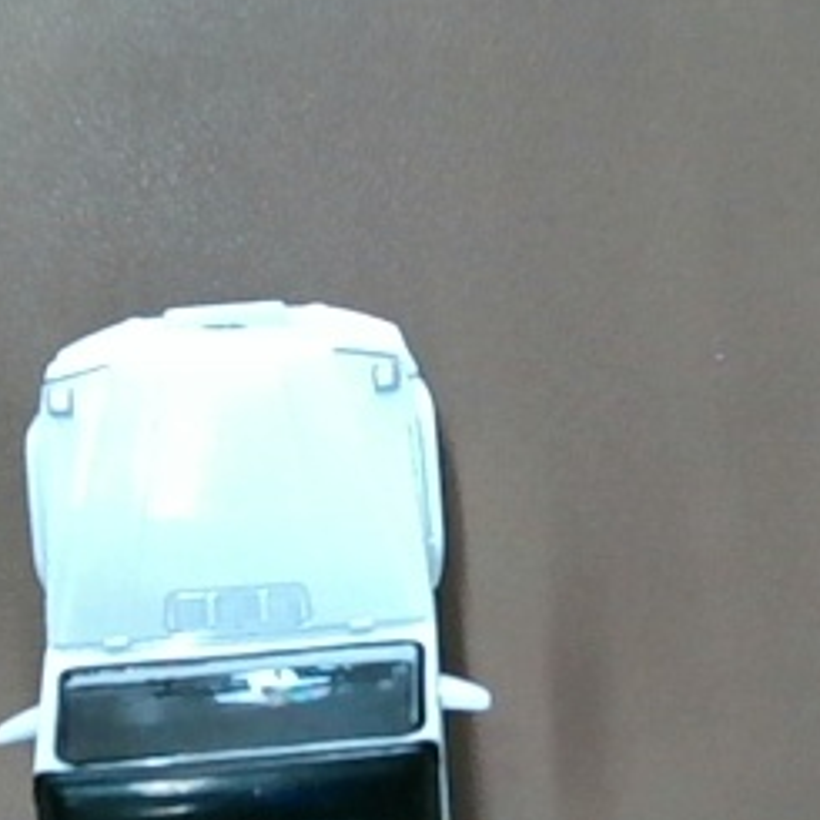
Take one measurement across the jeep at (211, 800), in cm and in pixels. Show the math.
Actual size ≈ 4.4 cm
Endpoints: (35, 802), (450, 799)
Size in pixels = √((450 − 35)² + (802 − 799)²) = 415 px
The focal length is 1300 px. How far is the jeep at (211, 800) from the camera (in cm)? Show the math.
Distance from the camera = focal length × actual size / size in pixels = 1300 × 4.4 / 415 = 13.8 cm
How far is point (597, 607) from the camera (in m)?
0.185
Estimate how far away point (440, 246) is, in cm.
18.2
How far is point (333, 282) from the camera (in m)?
0.182
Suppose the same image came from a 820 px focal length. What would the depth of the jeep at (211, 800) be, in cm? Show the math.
Distance from the camera = focal length × actual size / size in pixels = 820 × 4.4 / 415 = 8.7 cm
